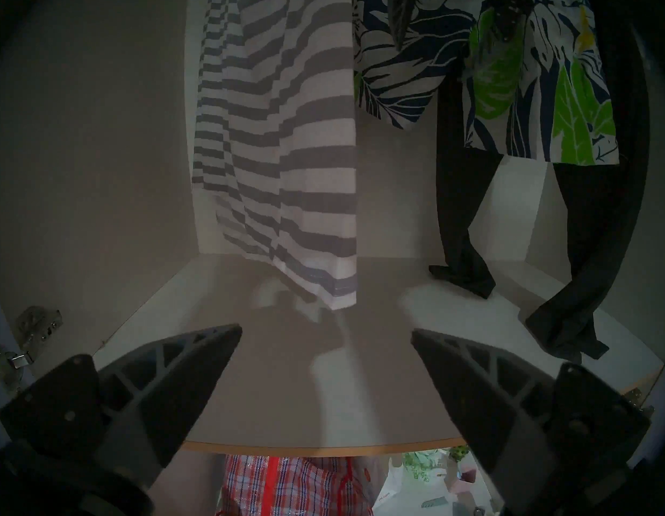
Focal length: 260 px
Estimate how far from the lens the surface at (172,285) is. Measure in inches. 20.6 in
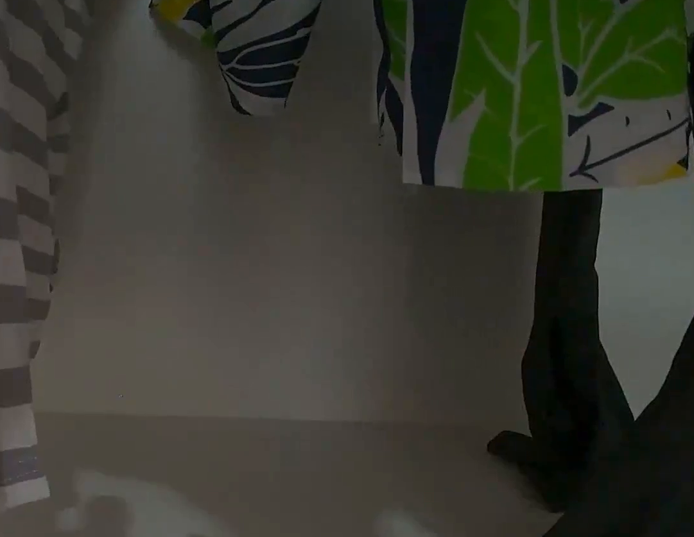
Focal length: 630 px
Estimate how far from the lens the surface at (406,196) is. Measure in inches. 27.9 in
